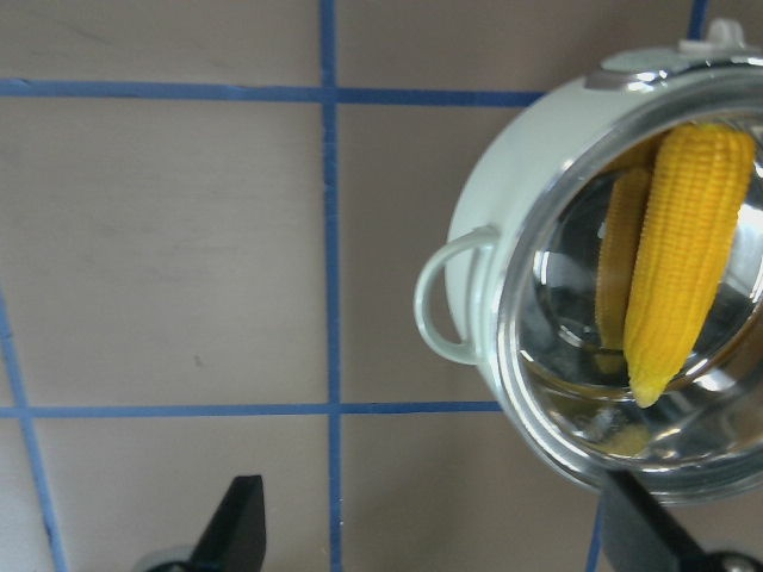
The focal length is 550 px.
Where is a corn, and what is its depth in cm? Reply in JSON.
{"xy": [703, 167], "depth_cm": 28.7}
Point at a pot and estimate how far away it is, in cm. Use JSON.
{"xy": [518, 262], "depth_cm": 26.6}
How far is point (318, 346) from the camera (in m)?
0.42
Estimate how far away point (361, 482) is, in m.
0.47
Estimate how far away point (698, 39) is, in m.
0.35
